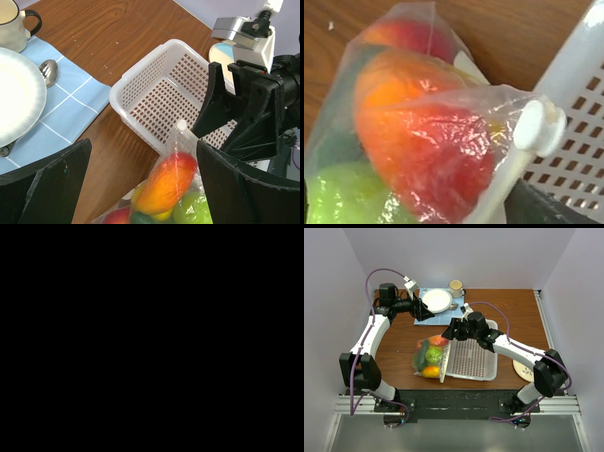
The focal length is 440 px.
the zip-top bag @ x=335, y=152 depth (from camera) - 0.240 m
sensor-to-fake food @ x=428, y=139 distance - 0.181 m
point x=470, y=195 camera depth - 0.162 m
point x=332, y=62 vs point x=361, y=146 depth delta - 0.220 m
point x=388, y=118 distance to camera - 0.199 m
